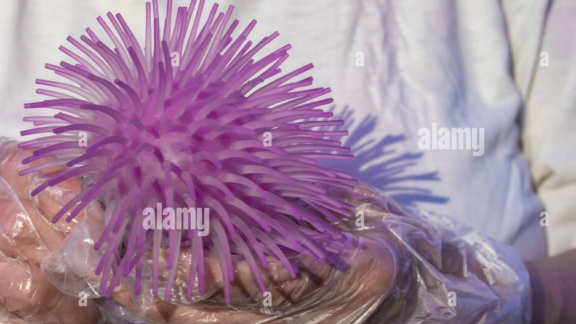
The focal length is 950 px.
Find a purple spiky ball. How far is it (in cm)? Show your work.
Location: (191, 147)
Opposite edges: (37, 80), (349, 214)
Size in the image = √((349 - 37)² + (214 - 80)²) = 340 px
Real size ≈ 11.7 cm
Depth = focal length · real size / size in the image = 950 · 11.7 / 340 = 32.7 cm
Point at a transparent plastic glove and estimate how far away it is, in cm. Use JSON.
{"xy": [356, 316], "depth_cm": 37.9}
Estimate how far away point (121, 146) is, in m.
0.32
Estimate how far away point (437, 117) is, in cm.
45.7
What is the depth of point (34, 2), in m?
0.48
